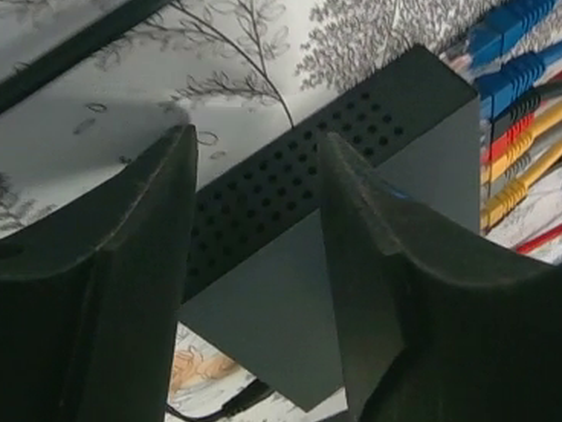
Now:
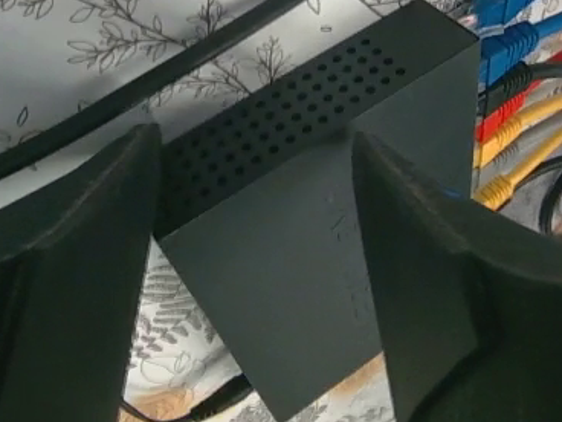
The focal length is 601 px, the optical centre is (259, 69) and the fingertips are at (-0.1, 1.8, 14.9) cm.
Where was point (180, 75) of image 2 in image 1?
[137, 25]
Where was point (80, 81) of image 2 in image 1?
[10, 39]
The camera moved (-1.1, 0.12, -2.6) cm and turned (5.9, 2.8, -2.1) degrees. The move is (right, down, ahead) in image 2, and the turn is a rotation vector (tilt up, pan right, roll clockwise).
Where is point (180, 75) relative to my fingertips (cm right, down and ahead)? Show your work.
Same point in image 1: (137, 25)
Lens distortion: small
Without the rotation = (137, 25) rotated by (-5.9, -2.8, 2.1) degrees = (107, 82)
Parallax in x = 107 - 180 = -73 px
Pixels from centre = 107 - 259 = -152 px
Depth = (focal length * move right - pixels from centre * move ahead) / parallax = (601 * (-1.1) - (-152) * (-2.6)) / (-73) = (-661.1 - 395.2) / (-73) = -1056.3 / (-73) = 14.5 cm
Right of the camera = (x - centre x) * depth / focal length = (180 - 259) * 14.5 / 601 = -1.9 cm
Down from the camera = (y - centre y) * depth / focal length = (75 - 69) * 14.5 / 601 = 0.1 cm
Offset = (right, down, depth) - fingertips = (-1.9, 0.1, 14.5) - (-0.1, 1.8, 14.9) = (-1.8, -1.7, -0.4) cm
Between the fingers? maybe
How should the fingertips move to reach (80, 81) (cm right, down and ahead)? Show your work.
Same point in image 1: (10, 39)
Lens distortion: small
Without the rotation = (10, 39) rotated by (-5.9, -2.8, 2.1) degrees = (-25, 91)
Parallax in x = -25 - 80 = -105 px
Pixels from centre = -25 - 259 = -284 px
Depth = (focal length * move right - pixels from centre * move ahead) / parallax = (601 * (-1.1) - (-284) * (-2.6)) / (-105) = (-661.1 - 738.4) / (-105) = -1399.5 / (-105) = 13.3 cm
Right of the camera = (x - centre x) * depth / focal length = (80 - 259) * 13.3 / 601 = -4.0 cm
Down from the camera = (y - centre y) * depth / focal length = (81 - 69) * 13.3 / 601 = 0.3 cm
Offset = (right, down, depth) - fingertips = (-4.0, 0.3, 13.3) - (-0.1, 1.8, 14.9) = (-3.9, -1.5, -1.6) cm
Between the fingers? no
